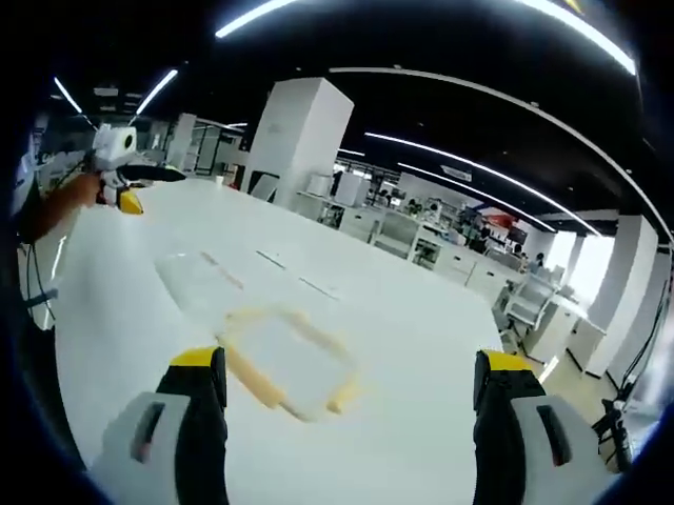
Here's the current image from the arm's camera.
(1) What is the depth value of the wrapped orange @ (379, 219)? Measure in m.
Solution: can't see any wrapped orange
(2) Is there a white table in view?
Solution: yes
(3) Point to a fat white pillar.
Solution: (300, 132)
